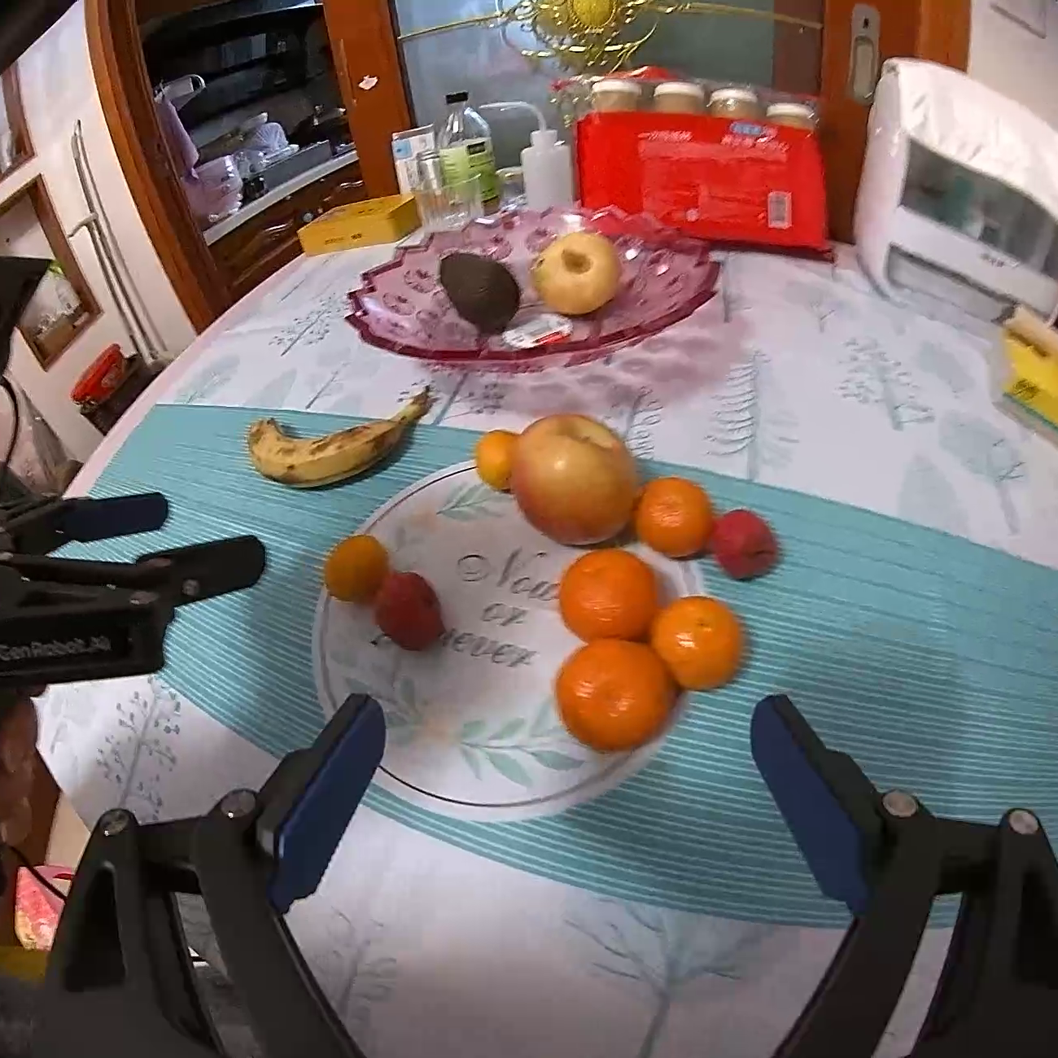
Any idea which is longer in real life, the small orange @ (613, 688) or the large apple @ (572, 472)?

The large apple

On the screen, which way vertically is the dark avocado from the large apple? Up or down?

Up

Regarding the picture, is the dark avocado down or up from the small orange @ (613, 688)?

Up

